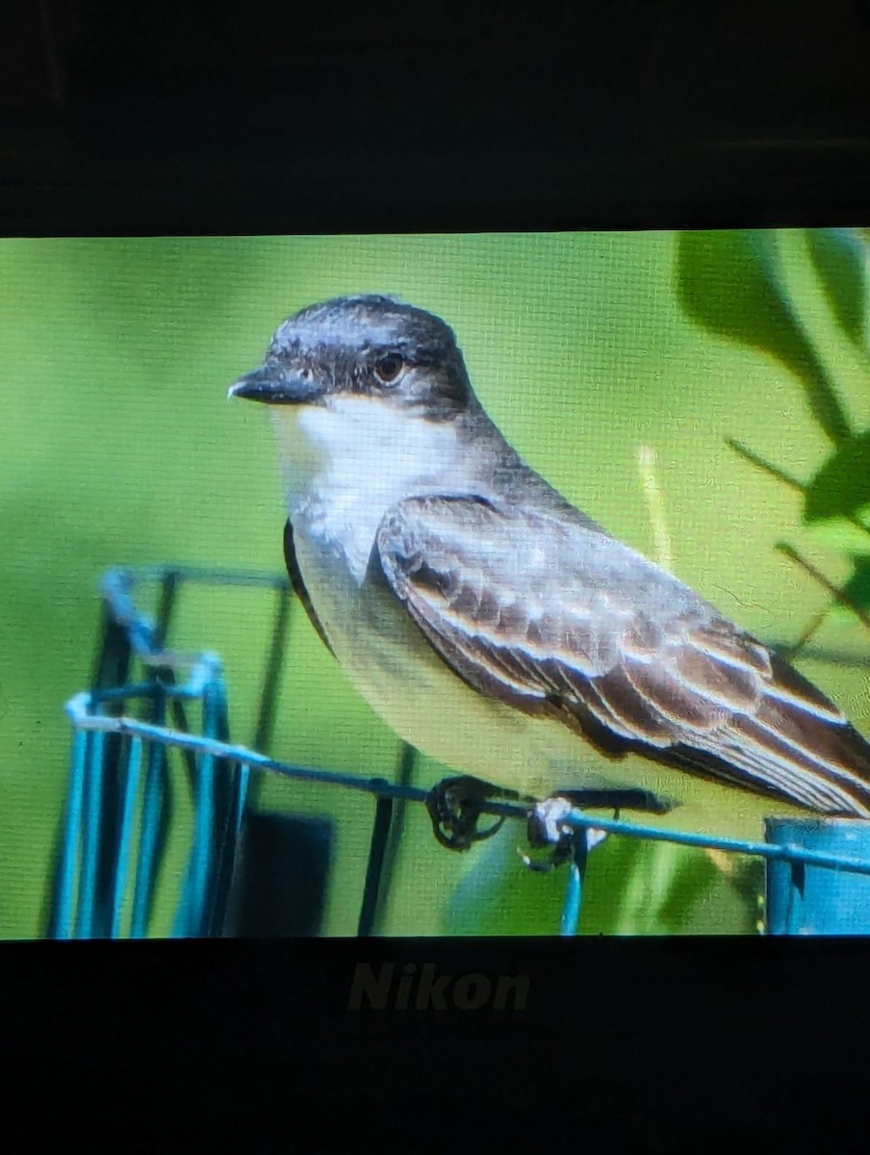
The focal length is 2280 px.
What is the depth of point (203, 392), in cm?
19.2
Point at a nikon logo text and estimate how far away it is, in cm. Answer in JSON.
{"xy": [433, 989], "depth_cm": 19.2}
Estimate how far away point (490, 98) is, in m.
0.194
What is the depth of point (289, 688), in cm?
19.1
